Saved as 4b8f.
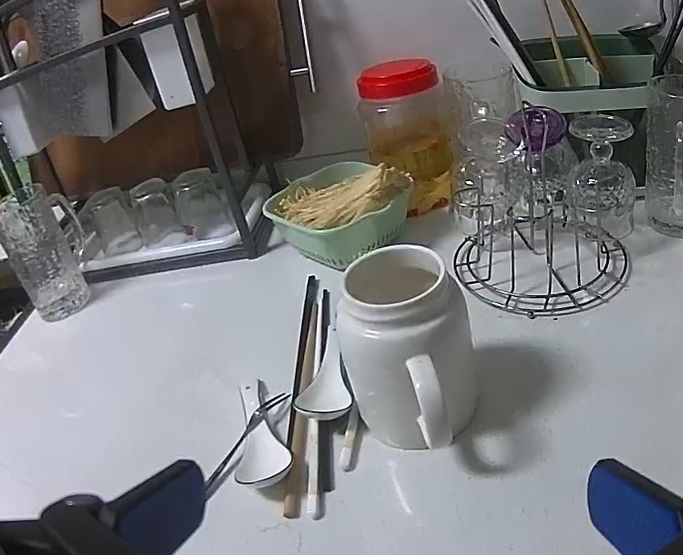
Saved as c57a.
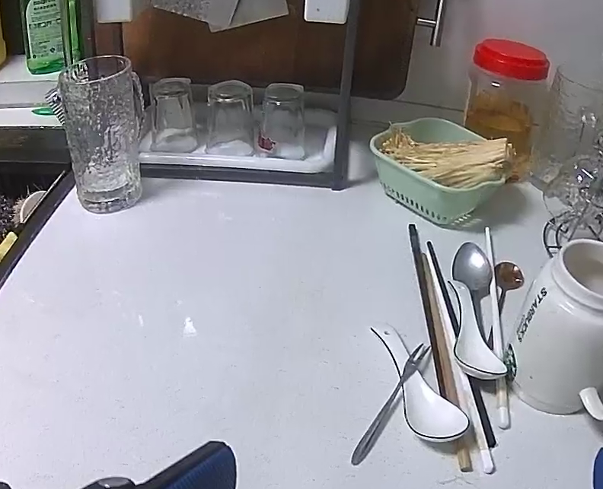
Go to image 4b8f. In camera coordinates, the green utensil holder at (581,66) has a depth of 24 inches.
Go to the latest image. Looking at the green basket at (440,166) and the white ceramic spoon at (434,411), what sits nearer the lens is the white ceramic spoon.
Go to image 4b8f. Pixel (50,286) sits 27 inches from the camera.
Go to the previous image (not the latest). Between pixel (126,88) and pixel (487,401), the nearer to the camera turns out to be pixel (487,401).
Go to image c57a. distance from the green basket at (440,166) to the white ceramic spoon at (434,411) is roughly 11 inches
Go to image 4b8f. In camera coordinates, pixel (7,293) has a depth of 33 inches.
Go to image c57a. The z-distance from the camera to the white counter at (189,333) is 19 inches.
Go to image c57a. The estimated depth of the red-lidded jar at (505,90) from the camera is 25 inches.
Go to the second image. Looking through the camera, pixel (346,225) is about 24 inches away.
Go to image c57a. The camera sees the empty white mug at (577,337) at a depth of 14 inches.
